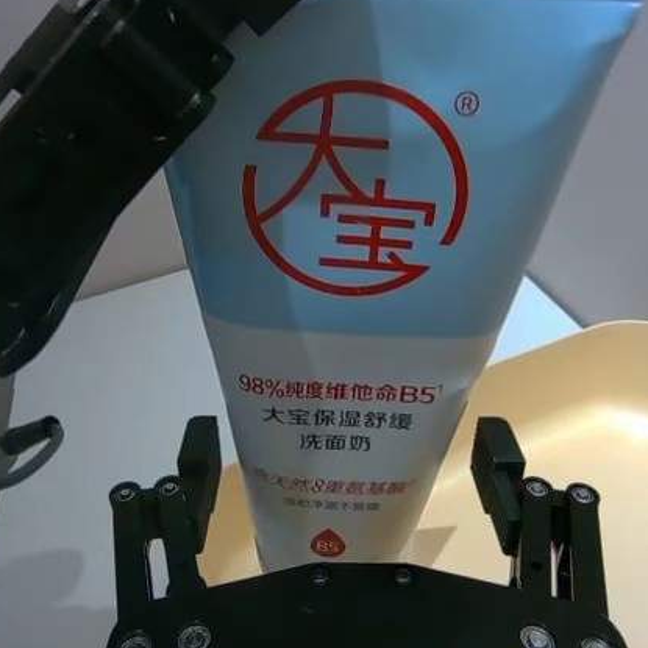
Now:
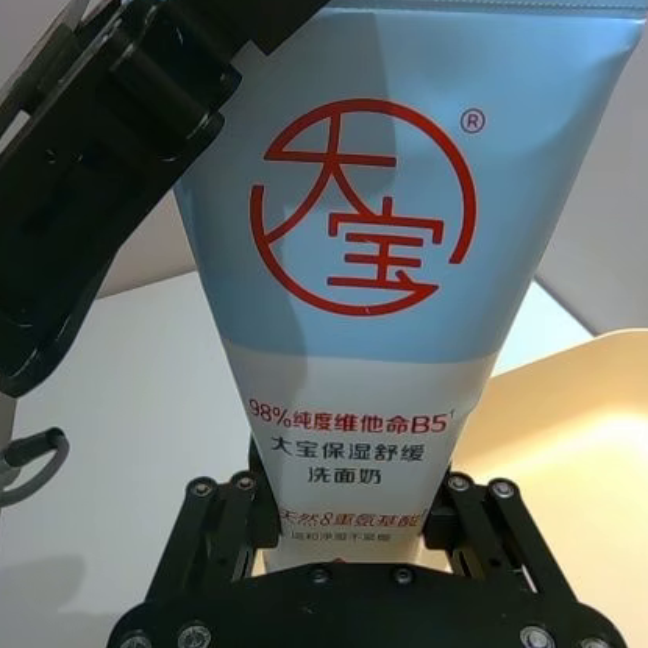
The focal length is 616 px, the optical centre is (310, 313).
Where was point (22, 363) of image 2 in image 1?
[11, 341]
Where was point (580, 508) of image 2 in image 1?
hidden
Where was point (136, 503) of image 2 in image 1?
hidden
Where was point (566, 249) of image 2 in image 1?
[557, 242]
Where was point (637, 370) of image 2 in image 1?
[628, 362]
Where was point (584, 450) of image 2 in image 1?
[576, 441]
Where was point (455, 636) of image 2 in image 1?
on the gripper
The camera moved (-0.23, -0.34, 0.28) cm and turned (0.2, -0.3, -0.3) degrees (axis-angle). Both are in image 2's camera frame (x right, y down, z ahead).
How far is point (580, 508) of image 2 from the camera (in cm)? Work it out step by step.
In image 1: hidden, so can't triangulate
Estimated depth ≈ 39.8 cm
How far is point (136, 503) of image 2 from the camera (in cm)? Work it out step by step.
In image 1: hidden, so can't triangulate
Estimated depth ≈ 48.1 cm
